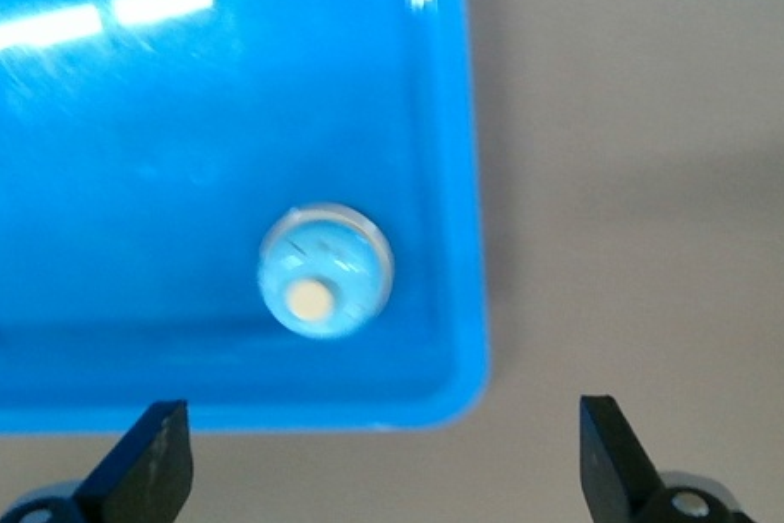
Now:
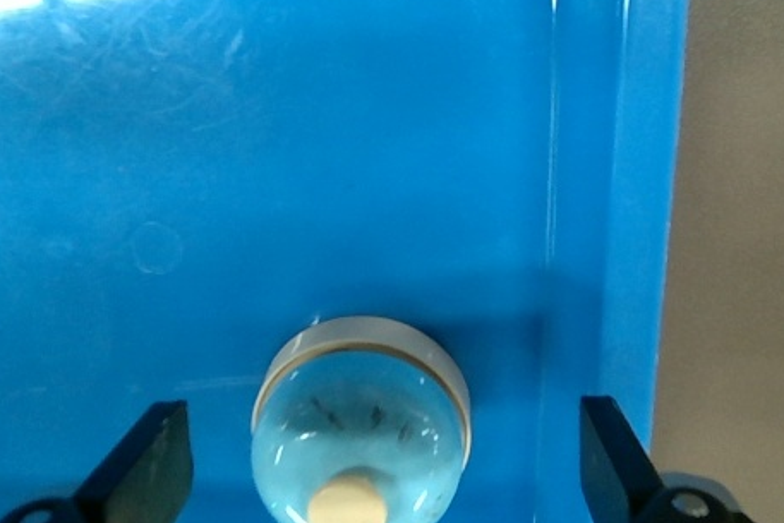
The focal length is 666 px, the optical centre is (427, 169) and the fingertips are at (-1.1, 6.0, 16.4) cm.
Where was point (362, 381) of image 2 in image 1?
[317, 232]
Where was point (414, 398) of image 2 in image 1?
[347, 240]
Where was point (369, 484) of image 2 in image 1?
[323, 285]
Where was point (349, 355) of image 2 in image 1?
[311, 222]
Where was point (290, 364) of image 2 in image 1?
[281, 229]
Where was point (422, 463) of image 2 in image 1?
[353, 276]
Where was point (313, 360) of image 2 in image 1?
[292, 226]
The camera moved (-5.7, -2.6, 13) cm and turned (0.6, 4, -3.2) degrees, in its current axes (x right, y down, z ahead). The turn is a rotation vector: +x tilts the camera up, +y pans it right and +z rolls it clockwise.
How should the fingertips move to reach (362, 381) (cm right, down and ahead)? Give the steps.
Same point in image 1: (317, 232)
Lens distortion: small
Without the rotation = (317, 232) rotated by (-0.6, -4, 3.2) degrees = (265, 232)
Disparity in y = 232 - 381 = -149 px
Pixels from centre = 232 - 169 = 63 px
Depth = (focal length * move down - pixels from centre * move ahead) / disparity = (666 * (-2.6) - 63 * 13) / (-149) = (-1731.6 - 819) / (-149) = -2550.6 / (-149) = 17.1 cm
Right of the camera = (x - centre x) * depth / focal length = (362 - 427) * 17.1 / 666 = -1.7 cm
Down from the camera = (y - centre y) * depth / focal length = (381 - 169) * 17.1 / 666 = 5.4 cm
Offset = (right, down, depth) - fingertips = (-1.7, 5.4, 17.1) - (-1.1, 6.0, 16.4) = (-0.6, -0.6, 0.7) cm
Would the fingertips close on that exact spot? maybe
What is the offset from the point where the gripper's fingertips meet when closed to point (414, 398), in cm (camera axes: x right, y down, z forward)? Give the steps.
Same point in image 1: (347, 240)
Lens distortion: small
Without the rotation = (347, 240) rotated by (-0.6, -4, 3.2) degrees = (295, 242)
Disparity in y = 242 - 398 = -156 px
Pixels from centre = 242 - 169 = 73 px
Depth = (focal length * move down - pixels from centre * move ahead) / disparity = (666 * (-2.6) - 73 * 13) / (-156) = (-1731.6 - 949) / (-156) = -2680.6 / (-156) = 17.2 cm
Right of the camera = (x - centre x) * depth / focal length = (414 - 427) * 17.2 / 666 = -0.3 cm
Down from the camera = (y - centre y) * depth / focal length = (398 - 169) * 17.2 / 666 = 5.9 cm
Offset = (right, down, depth) - fingertips = (-0.3, 5.9, 17.2) - (-1.1, 6.0, 16.4) = (0.8, -0.1, 0.8) cm
Would the fingertips close on that exact spot? maybe
